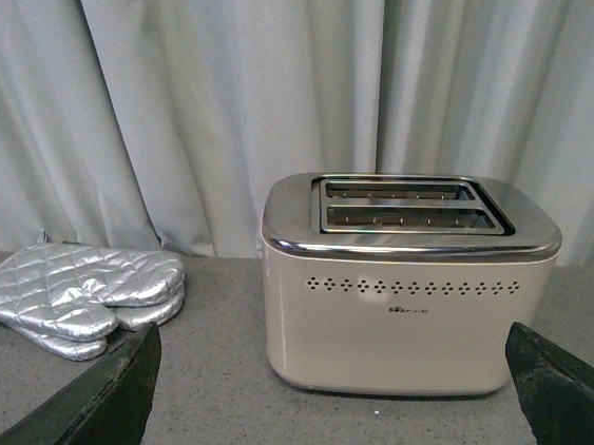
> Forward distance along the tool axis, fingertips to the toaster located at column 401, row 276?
0.191 metres
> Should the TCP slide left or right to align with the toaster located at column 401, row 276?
right
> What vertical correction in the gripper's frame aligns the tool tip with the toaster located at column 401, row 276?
down by 0.118 metres
